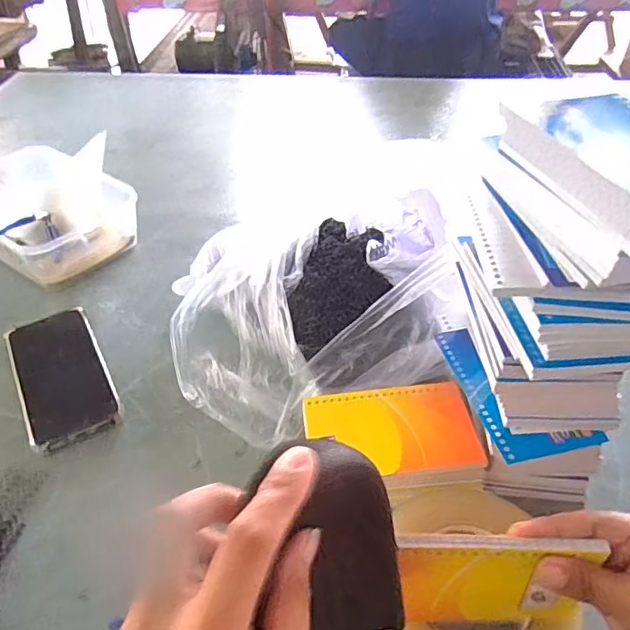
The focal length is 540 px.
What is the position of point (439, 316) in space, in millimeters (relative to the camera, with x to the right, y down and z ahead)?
(110, 1, 478)

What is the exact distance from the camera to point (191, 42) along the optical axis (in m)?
1.642

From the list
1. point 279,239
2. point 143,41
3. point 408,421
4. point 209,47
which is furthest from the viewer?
point 143,41

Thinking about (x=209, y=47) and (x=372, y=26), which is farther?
(x=372, y=26)

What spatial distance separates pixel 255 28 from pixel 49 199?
1.402 meters

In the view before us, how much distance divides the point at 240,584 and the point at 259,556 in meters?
0.011

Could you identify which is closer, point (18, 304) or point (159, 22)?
point (18, 304)

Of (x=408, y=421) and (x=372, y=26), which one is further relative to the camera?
(x=372, y=26)

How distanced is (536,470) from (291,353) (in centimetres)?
22.9

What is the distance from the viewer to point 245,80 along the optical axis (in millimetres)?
1165

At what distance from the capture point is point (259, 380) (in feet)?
1.716

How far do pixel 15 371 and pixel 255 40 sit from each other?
5.463ft

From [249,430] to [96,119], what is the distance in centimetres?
81.2

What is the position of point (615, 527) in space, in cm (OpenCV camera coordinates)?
(15.8, 11.2, 28.5)

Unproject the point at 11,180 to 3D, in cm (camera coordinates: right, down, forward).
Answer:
(-42.4, -18.7, 75.6)

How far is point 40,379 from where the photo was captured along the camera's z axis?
0.532 m

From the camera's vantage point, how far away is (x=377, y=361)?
0.478 metres

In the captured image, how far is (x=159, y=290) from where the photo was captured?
647mm

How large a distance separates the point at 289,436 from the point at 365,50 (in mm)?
1803

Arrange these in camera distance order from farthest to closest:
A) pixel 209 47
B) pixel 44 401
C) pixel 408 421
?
pixel 209 47, pixel 44 401, pixel 408 421

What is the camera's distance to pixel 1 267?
0.686m

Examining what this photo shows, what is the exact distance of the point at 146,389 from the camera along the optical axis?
0.531 m

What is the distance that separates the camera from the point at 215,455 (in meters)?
0.475
